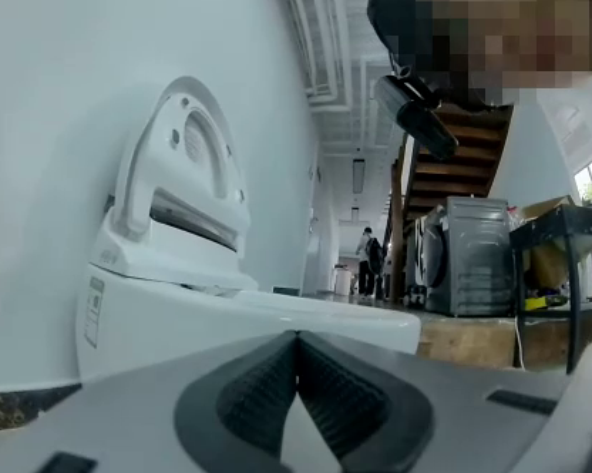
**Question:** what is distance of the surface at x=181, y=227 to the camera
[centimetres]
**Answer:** 39.6 cm

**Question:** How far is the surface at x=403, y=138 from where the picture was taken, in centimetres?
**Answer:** 286.0 cm

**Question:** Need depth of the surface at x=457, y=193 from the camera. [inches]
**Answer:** 105.3 in

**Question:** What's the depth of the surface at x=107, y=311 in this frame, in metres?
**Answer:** 0.236 m

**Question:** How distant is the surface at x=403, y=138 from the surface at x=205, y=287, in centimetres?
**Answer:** 341.6 cm

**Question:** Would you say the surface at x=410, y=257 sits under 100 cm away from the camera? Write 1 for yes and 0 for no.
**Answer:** 0

